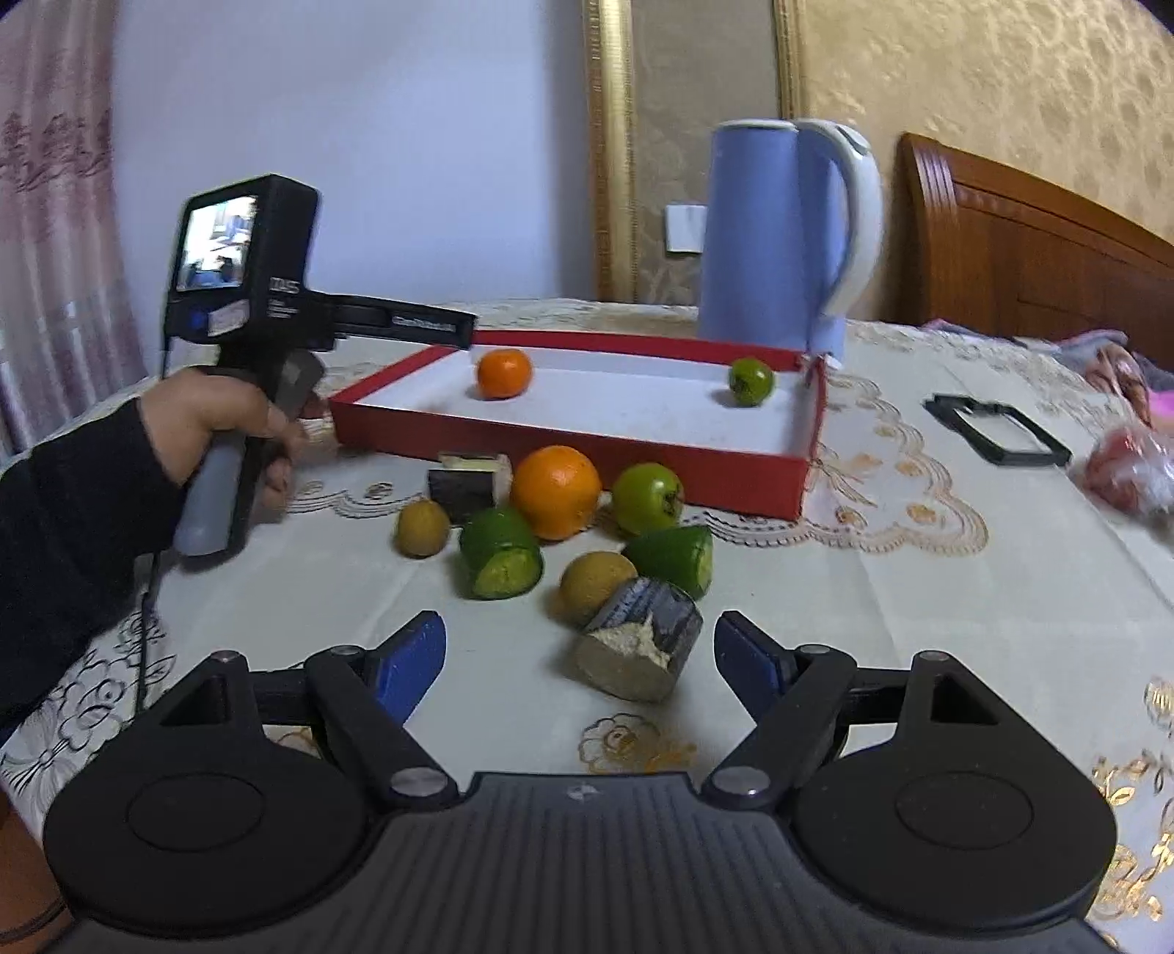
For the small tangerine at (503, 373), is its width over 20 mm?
yes
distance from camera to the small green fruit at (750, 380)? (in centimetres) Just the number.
37.1
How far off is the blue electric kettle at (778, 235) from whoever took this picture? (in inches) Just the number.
16.1
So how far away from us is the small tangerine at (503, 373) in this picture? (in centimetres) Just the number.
40.7
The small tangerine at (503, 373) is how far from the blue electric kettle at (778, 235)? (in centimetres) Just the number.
26.0
